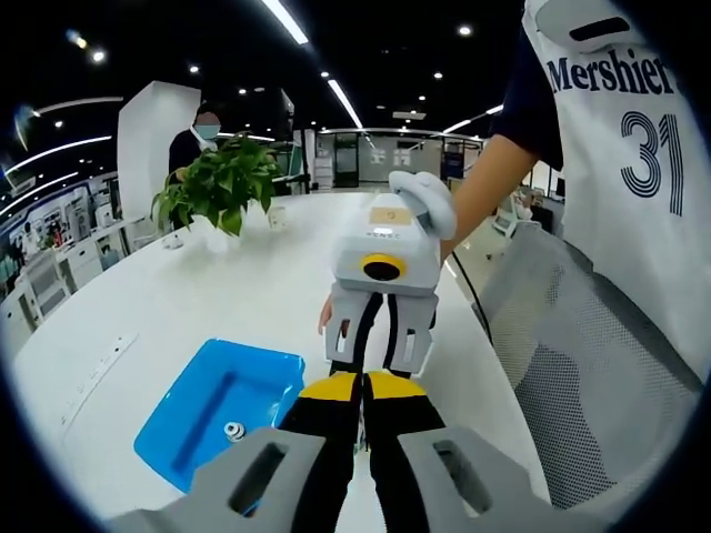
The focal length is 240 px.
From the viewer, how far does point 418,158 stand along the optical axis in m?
5.019

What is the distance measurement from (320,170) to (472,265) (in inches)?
169.50

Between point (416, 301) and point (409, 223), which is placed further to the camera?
point (416, 301)

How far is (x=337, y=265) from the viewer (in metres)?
0.165

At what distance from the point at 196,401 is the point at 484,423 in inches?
11.87

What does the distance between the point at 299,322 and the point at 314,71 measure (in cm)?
399.4

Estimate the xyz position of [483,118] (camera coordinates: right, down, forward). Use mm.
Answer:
(2901, -3406, 3924)

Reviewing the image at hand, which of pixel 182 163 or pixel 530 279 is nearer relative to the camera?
pixel 530 279

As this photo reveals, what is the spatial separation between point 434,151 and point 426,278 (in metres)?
5.839

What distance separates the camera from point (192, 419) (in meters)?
0.159

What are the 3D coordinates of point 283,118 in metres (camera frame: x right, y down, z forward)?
(-0.564, -1.161, 1.482)

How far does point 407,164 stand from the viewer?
5084 mm

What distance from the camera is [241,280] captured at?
18.23 inches

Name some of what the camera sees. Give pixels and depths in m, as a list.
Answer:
- potted plant (217,183): 0.466 m

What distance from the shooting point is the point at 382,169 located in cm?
513.9

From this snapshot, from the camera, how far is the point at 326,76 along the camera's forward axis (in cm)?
272.2

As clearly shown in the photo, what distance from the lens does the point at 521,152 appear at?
0.734 ft

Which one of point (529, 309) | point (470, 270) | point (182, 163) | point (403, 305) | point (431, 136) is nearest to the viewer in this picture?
point (403, 305)
